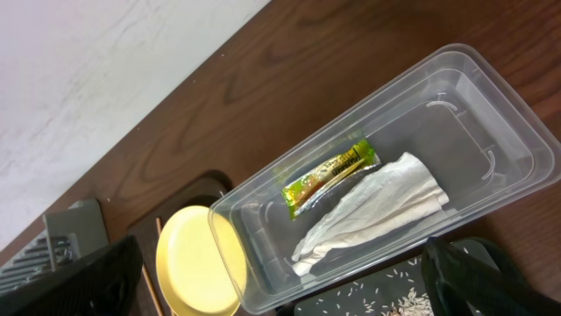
In the direction the gripper is pointing, how far off is the yellow plate @ (194, 280), in cm? Number only.

27.2

Across and up/down, how far is the yellow plate @ (194, 280) from where the TCP is pointing, in cm?

14.2 to the left and 31.3 down

